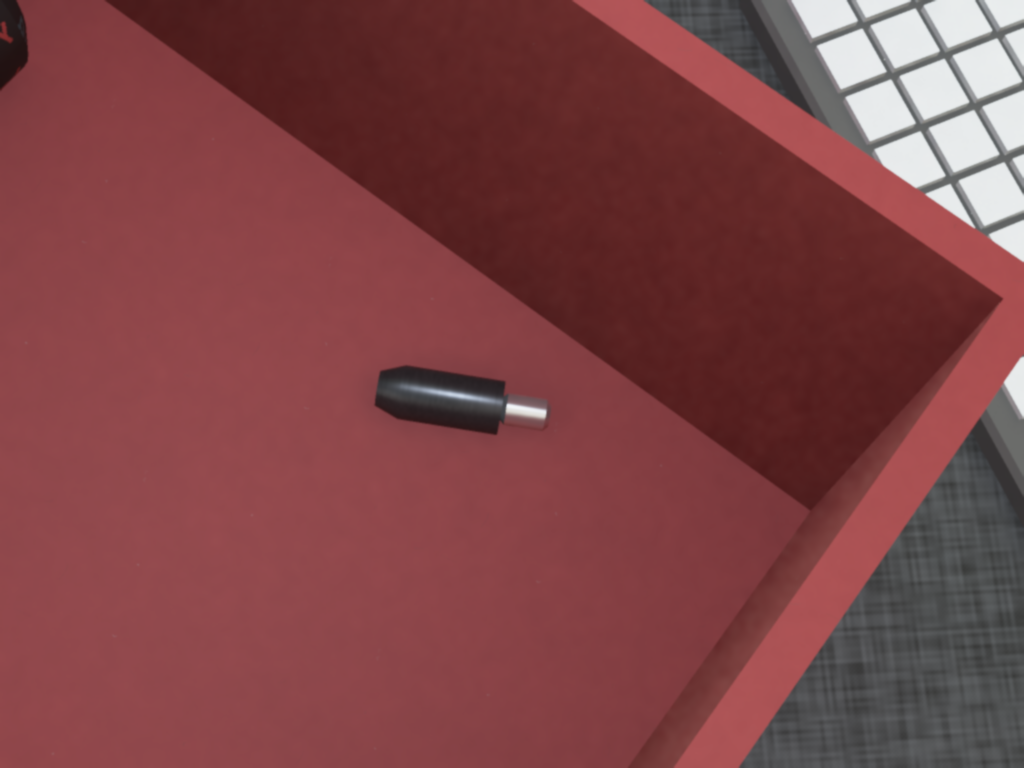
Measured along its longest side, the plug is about 49 millimetres.
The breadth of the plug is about 15 millimetres.
